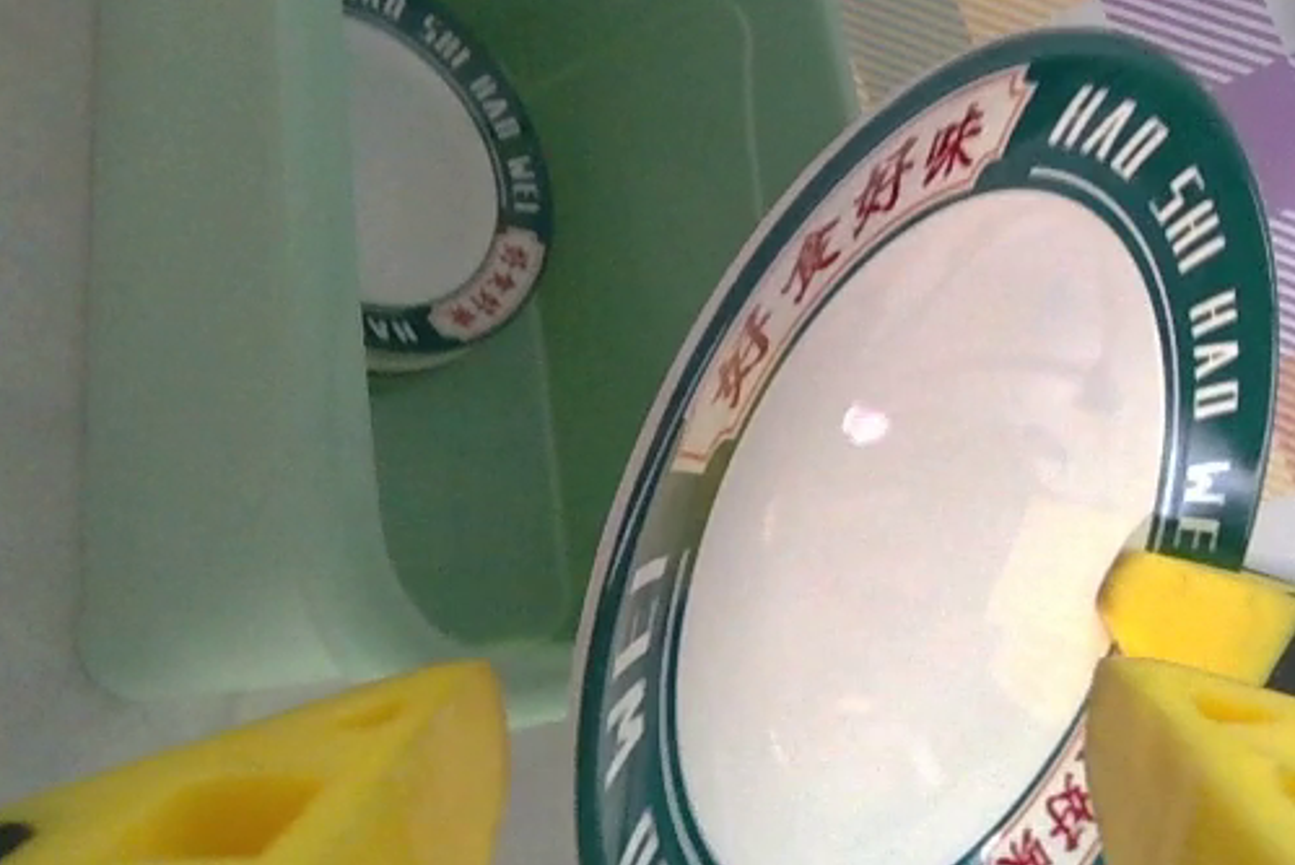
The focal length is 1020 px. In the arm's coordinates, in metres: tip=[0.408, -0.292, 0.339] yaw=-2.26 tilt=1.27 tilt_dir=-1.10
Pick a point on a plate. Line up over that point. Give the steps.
Plate: pixel (452, 206)
Spot straight below the gripper: (566, 762)
Offset right in the picture: about 0.109 m (as if seen from straight overhead; perspective puts the point's pixel left of the landing spot)
Offset up in the picture: about 0.294 m
Picture right, in the arm's axes = (cos(yaw), sin(yaw)) = (cos(-2.26), sin(-2.26)) = (-0.636, -0.772)
Picture up, in the arm's axes = (-sin(yaw), cos(yaw)) = (0.772, -0.636)
Move = offset right * picture right + offset up * picture up = 0.109 * (-0.636, -0.772) + 0.294 * (0.772, -0.636) = (0.158, -0.271) m
Goal = tip + move = (0.408, -0.292) + (0.158, -0.271) = (0.566, -0.563) m
Distance to move = sqrt(0.158^2 + (-0.271)^2) = 0.314 m
Lined up to begin with (within 0.02 m)? 0.314 >= 0.02, so no
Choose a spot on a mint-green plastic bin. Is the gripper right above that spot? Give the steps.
Mint-green plastic bin: pixel (302, 520)
Spot straight below the gripper: (566, 762)
Offset right in the picture: about 0.011 m (as if seen from straight overhead; perspective puts the point's pixel left of the landing spot)
Offset up in the picture: about 0.060 m
Picture right, in the arm's axes = (cos(yaw), sin(yaw)) = (cos(-2.26), sin(-2.26)) = (-0.636, -0.772)
Picture up, in the arm's axes = (-sin(yaw), cos(yaw)) = (0.772, -0.636)
Move = offset right * picture right + offset up * picture up = 0.011 * (-0.636, -0.772) + 0.060 * (0.772, -0.636) = (0.039, -0.047) m
Goal = tip + move = (0.408, -0.292) + (0.039, -0.047) = (0.447, -0.339) m
Distance to move = sqrt(0.039^2 + (-0.047)^2) = 0.061 m
Lined up (within 0.02 m)? 0.061 >= 0.02, so no
